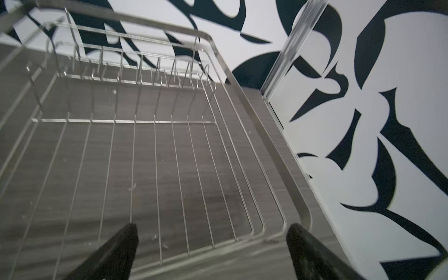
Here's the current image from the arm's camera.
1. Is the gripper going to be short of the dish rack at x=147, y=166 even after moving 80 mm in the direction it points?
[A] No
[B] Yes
B
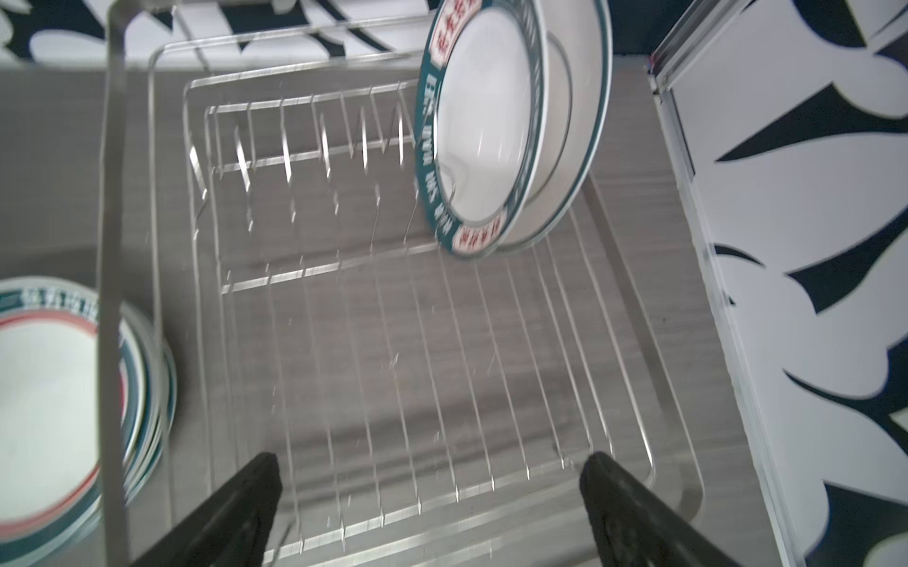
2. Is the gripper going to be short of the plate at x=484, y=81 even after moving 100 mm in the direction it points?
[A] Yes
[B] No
A
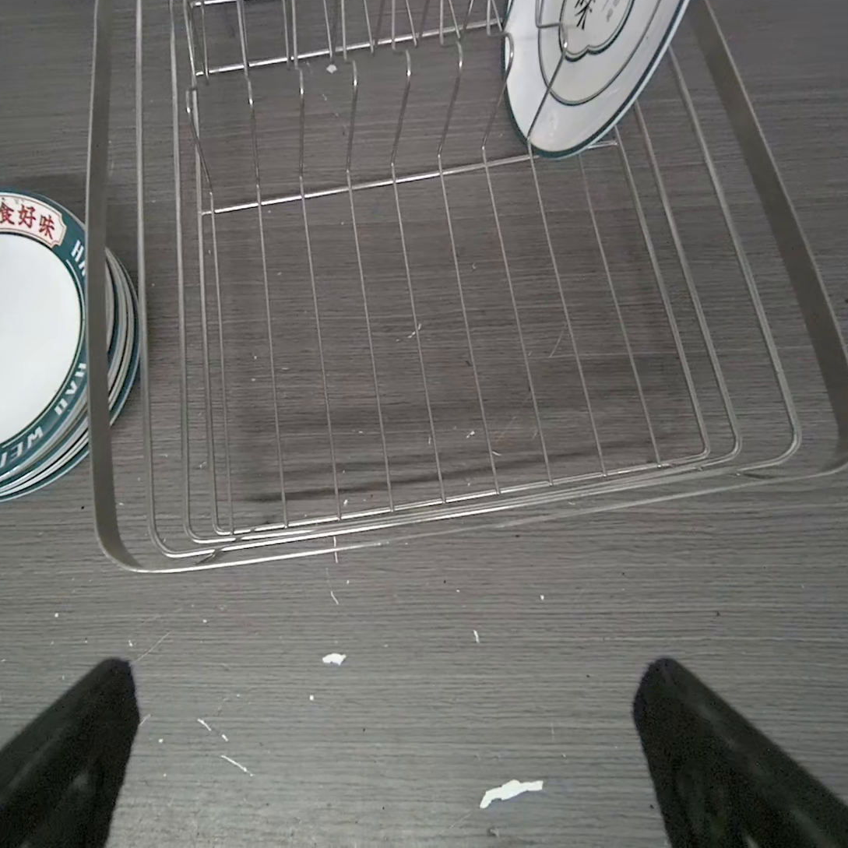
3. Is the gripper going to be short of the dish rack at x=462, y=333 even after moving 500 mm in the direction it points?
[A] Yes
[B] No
B
